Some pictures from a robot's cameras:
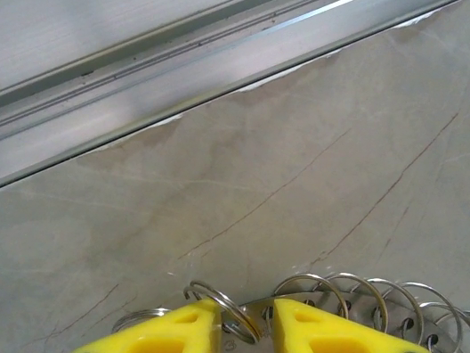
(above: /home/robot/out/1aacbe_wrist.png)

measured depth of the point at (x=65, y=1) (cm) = 8
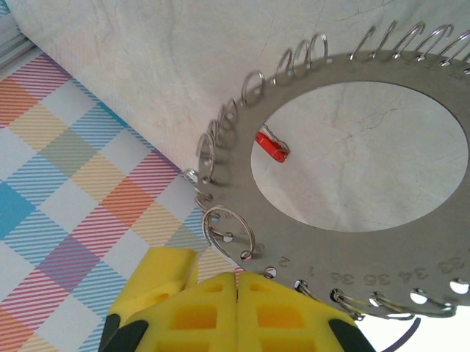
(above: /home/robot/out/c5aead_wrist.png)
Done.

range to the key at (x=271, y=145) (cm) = 34
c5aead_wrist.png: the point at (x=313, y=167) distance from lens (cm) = 33
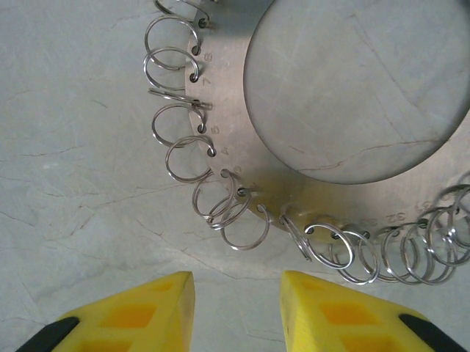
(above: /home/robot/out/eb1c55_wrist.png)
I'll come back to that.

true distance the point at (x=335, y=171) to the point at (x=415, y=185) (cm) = 3
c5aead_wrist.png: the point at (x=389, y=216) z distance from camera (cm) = 31
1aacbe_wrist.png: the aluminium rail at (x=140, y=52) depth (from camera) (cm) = 9
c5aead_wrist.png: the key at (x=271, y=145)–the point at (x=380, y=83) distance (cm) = 15
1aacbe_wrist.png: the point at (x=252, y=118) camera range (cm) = 9
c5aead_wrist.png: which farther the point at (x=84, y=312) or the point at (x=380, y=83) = point at (x=84, y=312)
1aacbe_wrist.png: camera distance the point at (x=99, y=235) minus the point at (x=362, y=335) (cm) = 2
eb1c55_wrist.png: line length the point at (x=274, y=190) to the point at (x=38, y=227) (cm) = 14
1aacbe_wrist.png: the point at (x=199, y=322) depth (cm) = 8
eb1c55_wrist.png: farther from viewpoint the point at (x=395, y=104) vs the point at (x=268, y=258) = point at (x=268, y=258)
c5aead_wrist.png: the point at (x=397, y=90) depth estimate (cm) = 20
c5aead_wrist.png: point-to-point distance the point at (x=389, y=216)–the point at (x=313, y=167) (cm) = 10
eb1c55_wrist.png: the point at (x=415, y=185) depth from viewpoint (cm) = 12
